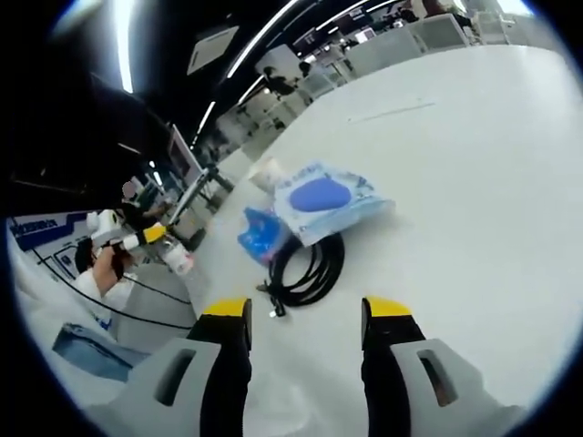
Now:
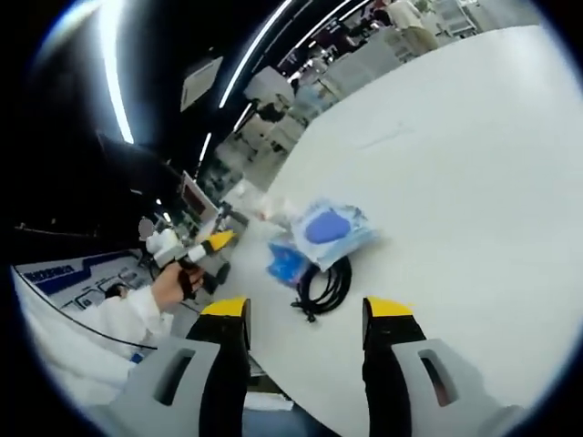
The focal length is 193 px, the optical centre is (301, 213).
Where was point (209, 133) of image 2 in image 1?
[213, 102]
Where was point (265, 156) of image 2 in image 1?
[265, 131]
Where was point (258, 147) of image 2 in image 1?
[259, 122]
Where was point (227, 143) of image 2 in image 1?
[229, 115]
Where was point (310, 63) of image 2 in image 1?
[326, 48]
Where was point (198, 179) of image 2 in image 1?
[195, 146]
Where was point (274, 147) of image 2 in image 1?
[276, 123]
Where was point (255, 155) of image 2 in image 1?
[256, 130]
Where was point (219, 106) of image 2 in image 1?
[228, 76]
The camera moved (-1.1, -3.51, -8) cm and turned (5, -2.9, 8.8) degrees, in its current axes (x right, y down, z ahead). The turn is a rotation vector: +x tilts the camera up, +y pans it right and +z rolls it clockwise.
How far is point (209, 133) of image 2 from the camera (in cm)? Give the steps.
Same point in image 1: (213, 102)
Lens distortion: too large to triangulate
Estimated depth ≈ 440.6 cm
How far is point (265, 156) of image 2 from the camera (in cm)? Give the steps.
Same point in image 1: (265, 131)
Lens distortion: too large to triangulate
Estimated depth ≈ 493.4 cm
